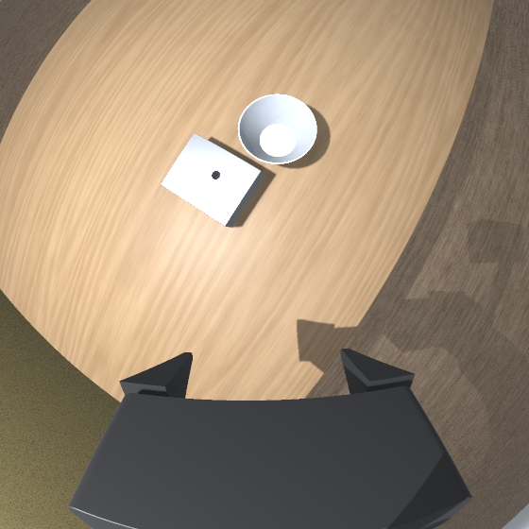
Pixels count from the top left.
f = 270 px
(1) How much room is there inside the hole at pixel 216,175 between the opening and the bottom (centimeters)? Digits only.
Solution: 1.8
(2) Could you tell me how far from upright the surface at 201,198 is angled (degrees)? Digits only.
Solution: 90
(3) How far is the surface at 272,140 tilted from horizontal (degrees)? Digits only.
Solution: 0
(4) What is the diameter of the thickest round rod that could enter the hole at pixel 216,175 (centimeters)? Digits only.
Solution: 1.0
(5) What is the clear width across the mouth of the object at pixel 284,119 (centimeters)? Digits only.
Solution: 8.4
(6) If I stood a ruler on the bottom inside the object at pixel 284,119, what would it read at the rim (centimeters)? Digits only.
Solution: 4.2
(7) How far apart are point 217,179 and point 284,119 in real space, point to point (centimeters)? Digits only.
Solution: 11.7
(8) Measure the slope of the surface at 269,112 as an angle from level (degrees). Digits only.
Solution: 64
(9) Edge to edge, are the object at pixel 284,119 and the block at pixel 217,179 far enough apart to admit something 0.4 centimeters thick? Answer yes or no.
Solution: Yes.
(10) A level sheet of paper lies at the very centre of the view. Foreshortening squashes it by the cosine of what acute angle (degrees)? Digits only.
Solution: 7
